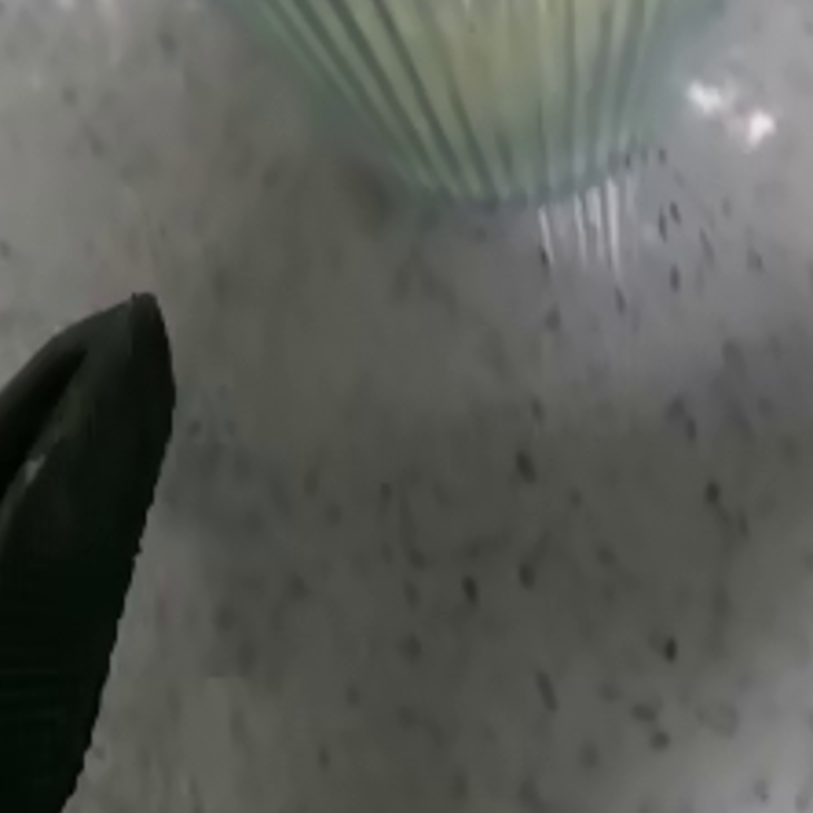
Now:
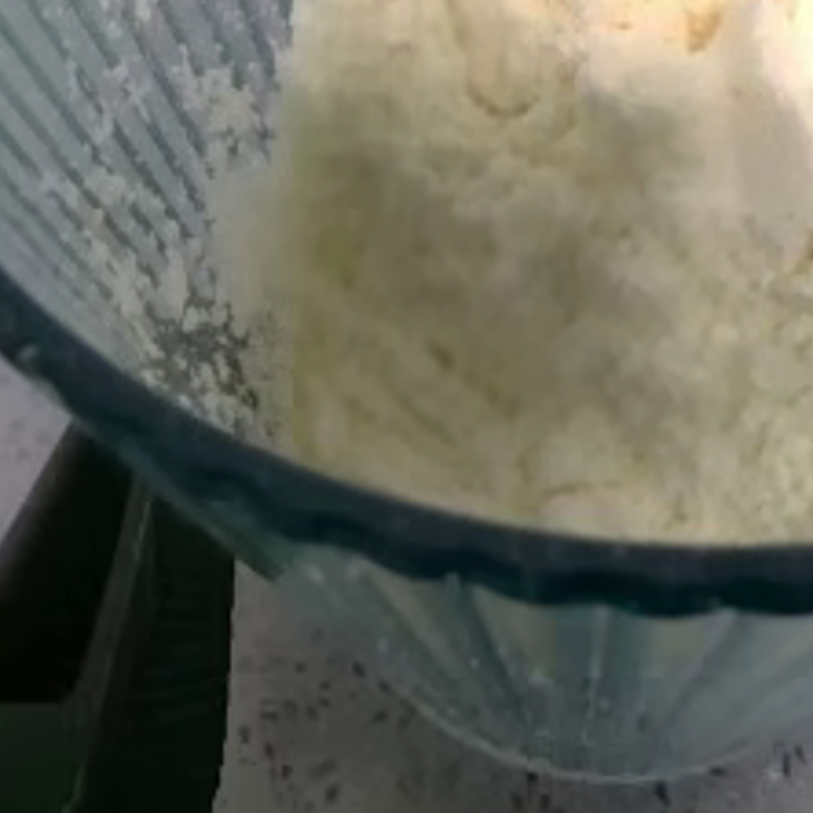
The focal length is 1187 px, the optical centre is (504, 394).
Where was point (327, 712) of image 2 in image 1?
[212, 215]
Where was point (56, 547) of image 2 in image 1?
on the gripper
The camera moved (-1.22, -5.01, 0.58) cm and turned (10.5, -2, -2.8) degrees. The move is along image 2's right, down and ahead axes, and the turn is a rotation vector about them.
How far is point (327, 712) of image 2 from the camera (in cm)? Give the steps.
Same point in image 1: (212, 215)
Lens distortion: small
Without the rotation = (212, 215) rotated by (-10.5, 2, 2.8) degrees = (262, 422)
Parallax in y = 422 − 712 = -290 px
Pixels from centre = 422 − 394 = 28 px
Depth = (focal length × move down − pixels from centre × move ahead) / parallax = (1187 × (-5.01) − 28 × 0.58) / (-290) = (-5946.87 − 16.24) / (-290) = -5963.11 / (-290) = 20.6 cm
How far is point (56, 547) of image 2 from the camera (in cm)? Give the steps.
Same point in image 1: it moves with the camera, so can't triangulate
Depth by eye ≈ 9.3 cm
